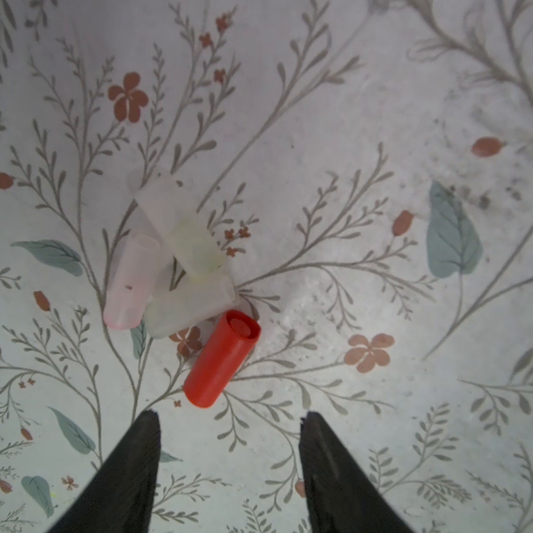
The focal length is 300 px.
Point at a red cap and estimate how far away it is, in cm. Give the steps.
Location: (221, 360)
Edge pixels: (196, 406), (247, 314)
Size in pixels = √((247 - 196)² + (406 - 314)²) = 105 px
Real size ≈ 4.1 cm
Distance = focal length · real size / size in pixels = 300 · 4.1 / 105 = 11.7 cm
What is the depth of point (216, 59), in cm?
9.6
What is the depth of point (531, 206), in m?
0.10
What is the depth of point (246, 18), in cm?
9.1
